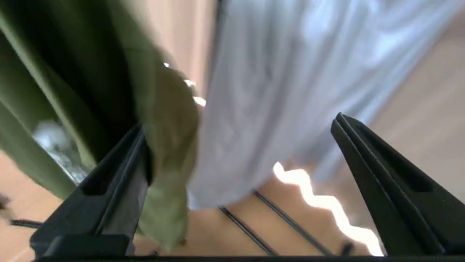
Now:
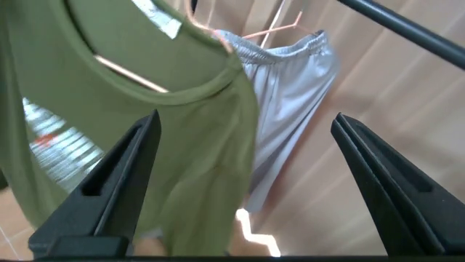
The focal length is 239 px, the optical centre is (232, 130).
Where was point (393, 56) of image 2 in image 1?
out of view
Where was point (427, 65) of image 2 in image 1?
out of view
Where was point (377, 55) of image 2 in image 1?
out of view
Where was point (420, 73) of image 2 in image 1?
out of view
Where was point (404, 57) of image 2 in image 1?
out of view
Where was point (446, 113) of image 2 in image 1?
out of view
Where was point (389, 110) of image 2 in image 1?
out of view
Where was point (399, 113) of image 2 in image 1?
out of view
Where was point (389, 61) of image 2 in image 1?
out of view
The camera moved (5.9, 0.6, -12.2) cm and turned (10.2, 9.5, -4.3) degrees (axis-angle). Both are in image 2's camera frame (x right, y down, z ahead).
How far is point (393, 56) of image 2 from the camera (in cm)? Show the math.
Same point in image 1: out of view, so can't triangulate
Depth by eye ≈ 59.0 cm
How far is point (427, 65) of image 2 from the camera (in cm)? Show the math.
Same point in image 1: out of view, so can't triangulate
Depth by eye ≈ 56.6 cm
